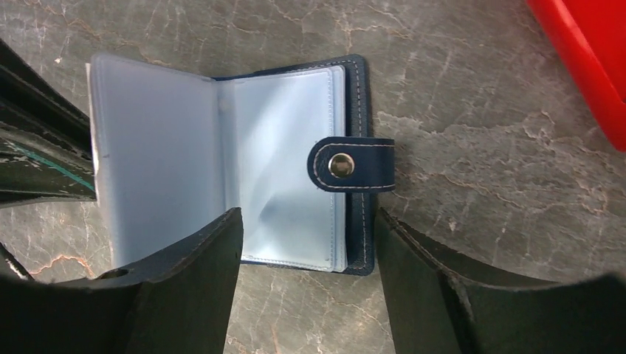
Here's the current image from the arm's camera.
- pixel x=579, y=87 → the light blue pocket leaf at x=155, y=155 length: 159mm
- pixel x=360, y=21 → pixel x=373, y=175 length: 76mm
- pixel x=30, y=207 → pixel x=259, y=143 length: 207mm
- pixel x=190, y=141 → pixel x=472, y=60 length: 132mm
